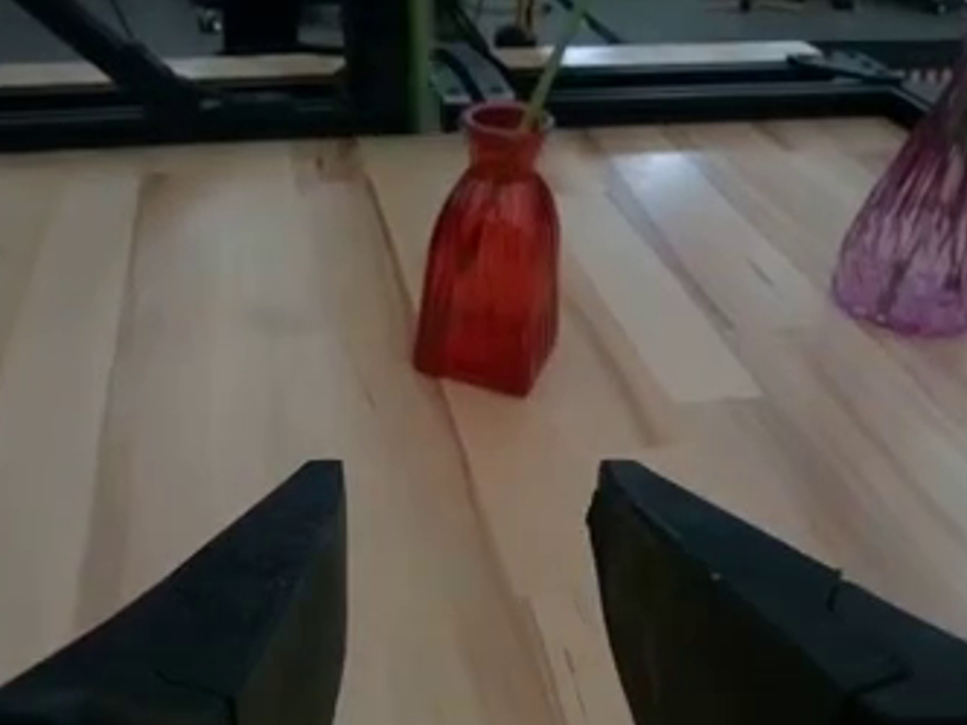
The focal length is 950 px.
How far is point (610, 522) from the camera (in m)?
0.100
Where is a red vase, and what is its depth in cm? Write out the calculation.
Position in the image: (490, 248)
Opposite edges: (479, 385), (518, 102)
Span in the image = √((518 - 479)² + (385 - 102)²) = 286 px
True span ≈ 11.5 cm
Distance from the camera = focal length · true span / span in the image = 950 · 11.5 / 286 = 38.2 cm
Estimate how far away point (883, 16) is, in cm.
389.3
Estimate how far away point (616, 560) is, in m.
0.098
